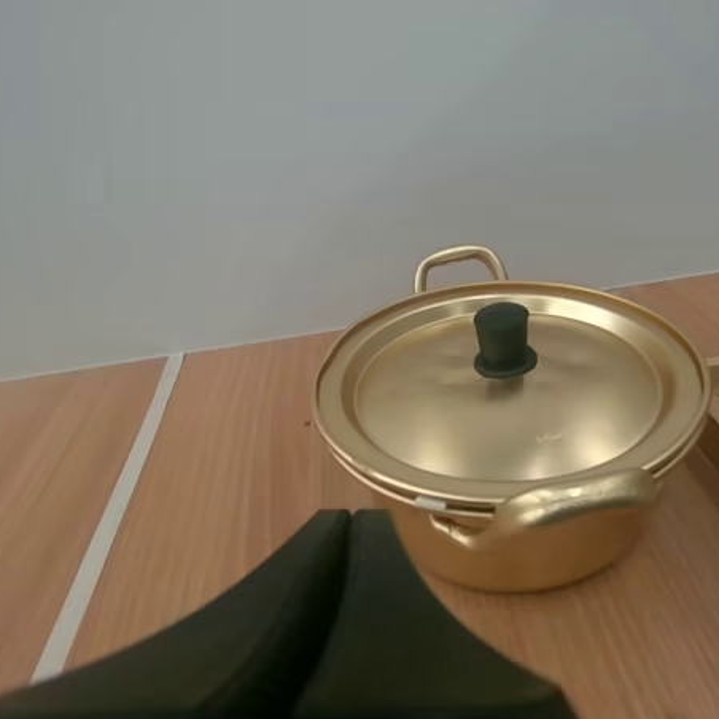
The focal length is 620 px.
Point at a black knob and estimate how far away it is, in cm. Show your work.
Location: (505, 341)
Opposite edges: (503, 302), (506, 379)
Size in pixels = √((506 − 503)² + (379 − 302)²) = 77 px
Real size ≈ 3.2 cm
Distance = focal length × real size ÷ size in pixels = 620 × 3.2 ÷ 77 = 25.8 cm
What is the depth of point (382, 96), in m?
0.397
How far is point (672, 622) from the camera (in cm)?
24.4
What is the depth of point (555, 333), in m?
0.301
